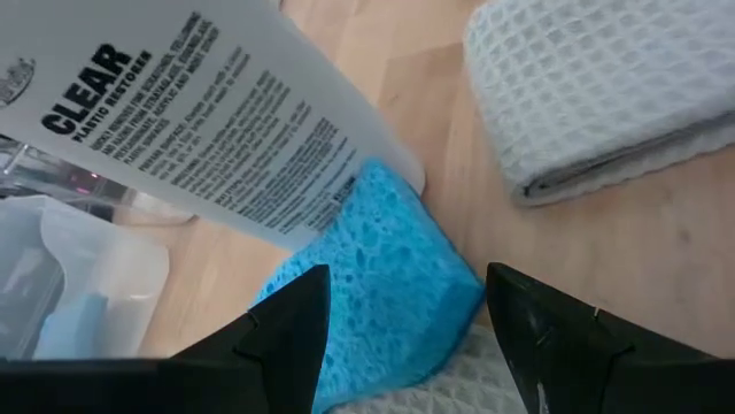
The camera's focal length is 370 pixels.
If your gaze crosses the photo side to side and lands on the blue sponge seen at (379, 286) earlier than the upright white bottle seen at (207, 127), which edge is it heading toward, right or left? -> left
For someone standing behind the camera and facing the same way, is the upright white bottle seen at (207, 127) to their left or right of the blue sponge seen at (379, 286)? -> left
